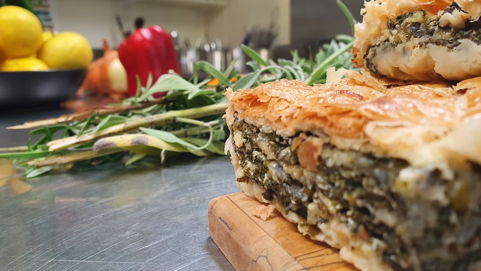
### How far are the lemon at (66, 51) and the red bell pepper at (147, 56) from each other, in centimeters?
roughly 10.7 centimeters

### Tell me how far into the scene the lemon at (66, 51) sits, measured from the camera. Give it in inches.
24.8 inches, roughly.

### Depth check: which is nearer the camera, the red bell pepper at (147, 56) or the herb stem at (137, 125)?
The herb stem is closer.

